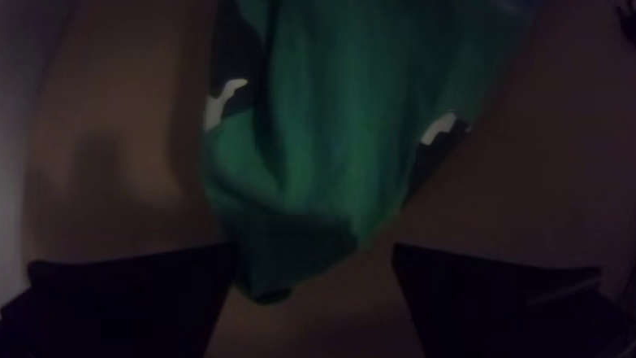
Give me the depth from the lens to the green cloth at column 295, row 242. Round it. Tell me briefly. 13 cm, roughly.
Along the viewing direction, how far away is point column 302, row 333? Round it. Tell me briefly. Close to 17 cm.
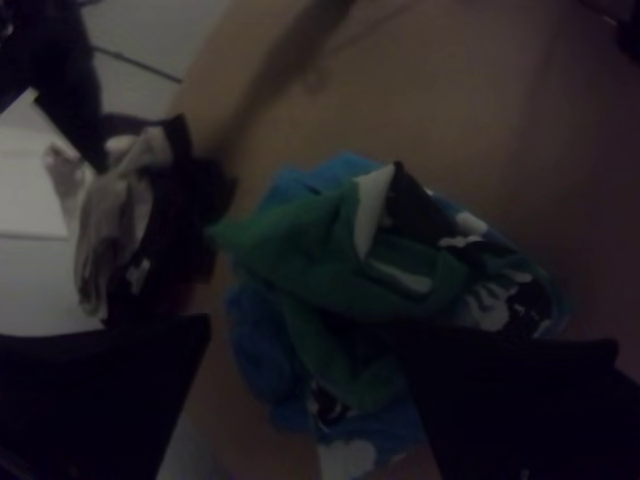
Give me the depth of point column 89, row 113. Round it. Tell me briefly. 16 cm, roughly.
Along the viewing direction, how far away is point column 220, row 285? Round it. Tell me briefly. Close to 37 cm.
